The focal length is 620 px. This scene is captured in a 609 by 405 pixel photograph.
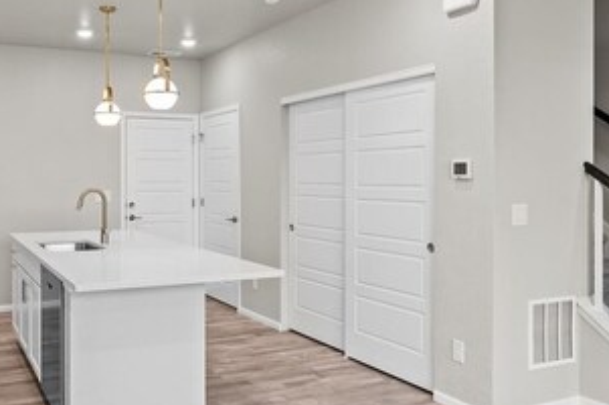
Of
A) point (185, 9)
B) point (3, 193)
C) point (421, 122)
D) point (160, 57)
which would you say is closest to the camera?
point (160, 57)

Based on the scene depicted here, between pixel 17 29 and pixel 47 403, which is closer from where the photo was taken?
pixel 47 403

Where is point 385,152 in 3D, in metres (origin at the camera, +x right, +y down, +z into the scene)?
(0.53, -0.35, 4.46)

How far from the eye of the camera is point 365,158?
4.64 metres

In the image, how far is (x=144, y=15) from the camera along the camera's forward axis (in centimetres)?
500

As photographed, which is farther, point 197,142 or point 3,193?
point 197,142

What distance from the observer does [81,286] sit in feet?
8.65

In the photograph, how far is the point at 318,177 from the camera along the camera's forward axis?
17.0ft

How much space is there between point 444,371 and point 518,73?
1.81 meters

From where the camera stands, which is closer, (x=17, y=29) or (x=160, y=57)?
(x=160, y=57)

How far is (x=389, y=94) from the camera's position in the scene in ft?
14.5

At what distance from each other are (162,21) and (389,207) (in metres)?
2.52

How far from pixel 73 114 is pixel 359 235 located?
3.35 m

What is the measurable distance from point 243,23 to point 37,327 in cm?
320

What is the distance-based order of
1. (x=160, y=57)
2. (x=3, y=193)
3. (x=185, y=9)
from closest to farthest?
1. (x=160, y=57)
2. (x=185, y=9)
3. (x=3, y=193)

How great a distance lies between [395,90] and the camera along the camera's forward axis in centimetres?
437

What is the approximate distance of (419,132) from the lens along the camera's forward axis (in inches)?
165

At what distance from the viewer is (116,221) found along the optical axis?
6482mm

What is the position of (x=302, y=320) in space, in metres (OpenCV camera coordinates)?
(-0.05, 1.01, 5.41)

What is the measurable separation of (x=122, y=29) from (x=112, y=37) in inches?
15.0

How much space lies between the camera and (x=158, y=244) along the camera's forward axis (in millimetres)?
4266

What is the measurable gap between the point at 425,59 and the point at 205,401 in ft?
8.19

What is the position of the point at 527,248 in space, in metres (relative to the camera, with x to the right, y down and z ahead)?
(1.24, 0.26, 3.88)
